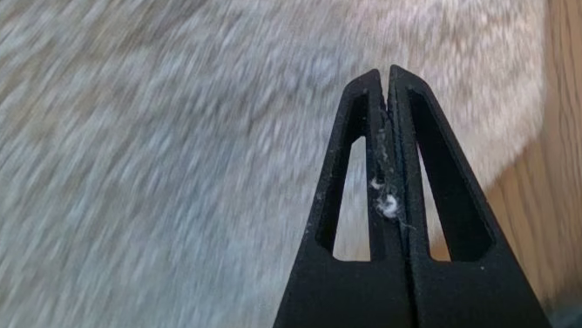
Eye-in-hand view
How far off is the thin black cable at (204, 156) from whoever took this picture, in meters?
There isn't a thin black cable in this view.
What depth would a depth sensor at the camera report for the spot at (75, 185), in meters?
0.155 m.
